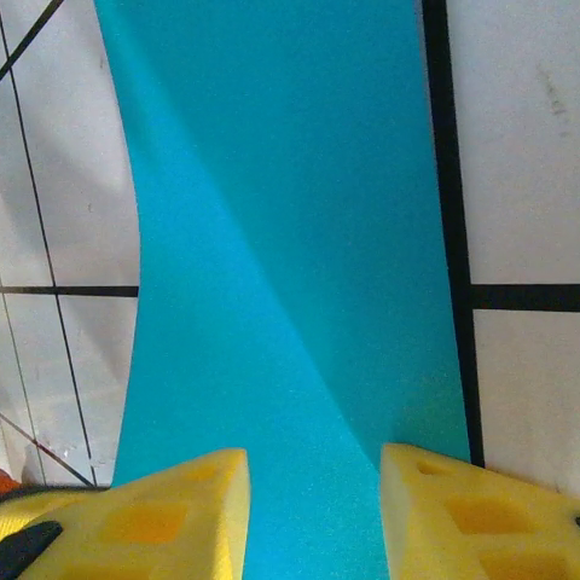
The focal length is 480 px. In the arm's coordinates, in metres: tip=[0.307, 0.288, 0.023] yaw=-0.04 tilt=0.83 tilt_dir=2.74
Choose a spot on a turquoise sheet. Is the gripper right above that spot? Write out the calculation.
Turquoise sheet: at (294, 343)
Going straight down, the gripper lands at: (347, 451)
Gap right in the picture ≈ -0.015 m
Gap up in the picture ≈ 0.021 m
Picture right, in the arm's axes = (cos(yaw), sin(yaw)) = (cos(-0.04), sin(-0.04)) = (0.999, -0.040)
Picture up, in the arm's axes = (-sin(yaw), cos(yaw)) = (0.040, 0.999)
Move = gap right * picture right + gap up * picture up = -0.015 * (0.999, -0.040) + 0.021 * (0.040, 0.999) = (-0.014, 0.022) m
Goal = tip + move = (0.307, 0.288) + (-0.014, 0.022) = (0.293, 0.310) m
Length of the move = sqrt((-0.014)^2 + 0.022^2) = 0.026 m
Lined up (within 0.02 m)? 0.026 >= 0.02, so no
